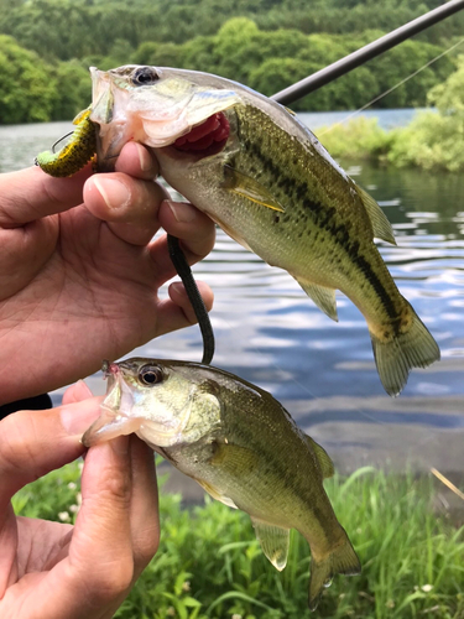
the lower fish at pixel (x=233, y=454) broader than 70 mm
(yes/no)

No

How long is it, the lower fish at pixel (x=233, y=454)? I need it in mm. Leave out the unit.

126

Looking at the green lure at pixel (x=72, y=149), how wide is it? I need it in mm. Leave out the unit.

10

